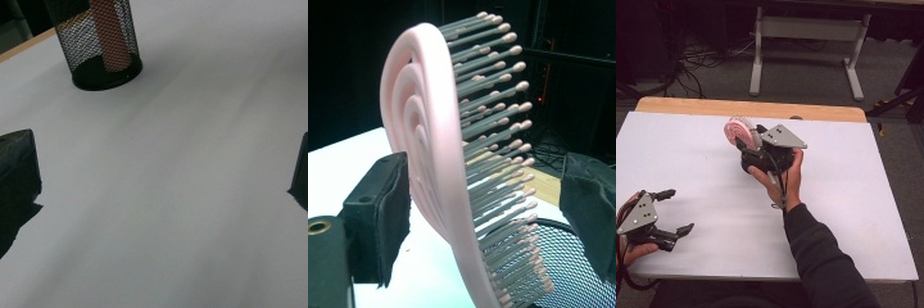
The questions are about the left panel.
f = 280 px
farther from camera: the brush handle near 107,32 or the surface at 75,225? the brush handle near 107,32
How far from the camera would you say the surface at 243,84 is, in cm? 26.9 centimetres
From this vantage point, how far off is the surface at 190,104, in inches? 10.1 inches
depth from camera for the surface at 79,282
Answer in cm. 14.8 centimetres
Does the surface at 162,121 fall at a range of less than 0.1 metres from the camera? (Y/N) N
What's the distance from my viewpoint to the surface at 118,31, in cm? 27.3 centimetres
